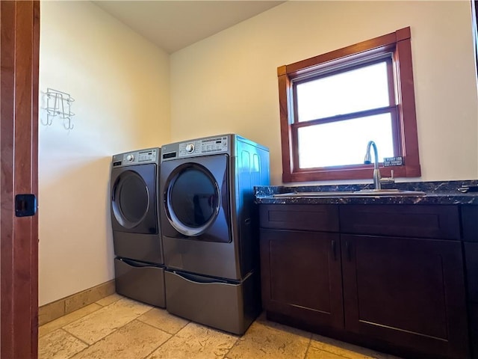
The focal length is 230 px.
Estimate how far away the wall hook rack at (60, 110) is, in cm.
181.0
